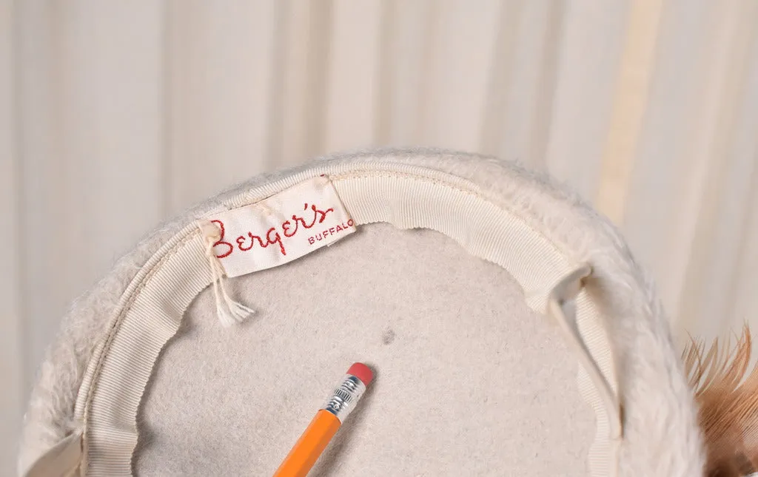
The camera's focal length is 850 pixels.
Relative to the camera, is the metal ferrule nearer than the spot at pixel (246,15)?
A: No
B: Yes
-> B: Yes
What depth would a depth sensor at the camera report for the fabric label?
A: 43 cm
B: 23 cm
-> B: 23 cm
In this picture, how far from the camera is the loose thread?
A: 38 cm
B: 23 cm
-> B: 23 cm
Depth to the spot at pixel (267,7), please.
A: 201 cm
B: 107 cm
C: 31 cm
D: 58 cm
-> C: 31 cm
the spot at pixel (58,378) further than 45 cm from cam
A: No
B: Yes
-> A: No
